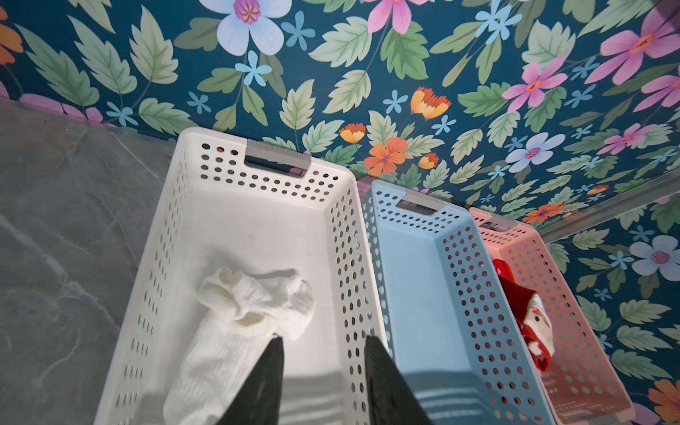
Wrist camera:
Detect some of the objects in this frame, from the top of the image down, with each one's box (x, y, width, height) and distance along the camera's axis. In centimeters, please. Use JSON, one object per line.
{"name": "white plastic basket", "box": [95, 128, 291, 297], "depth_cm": 32.2}
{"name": "blue plastic basket", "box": [362, 180, 193, 245], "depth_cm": 37.0}
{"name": "pink plastic basket", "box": [470, 208, 165, 217], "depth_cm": 39.4}
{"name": "red Christmas sock", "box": [493, 260, 62, 111], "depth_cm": 33.1}
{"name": "white sock", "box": [163, 267, 151, 158], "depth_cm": 22.3}

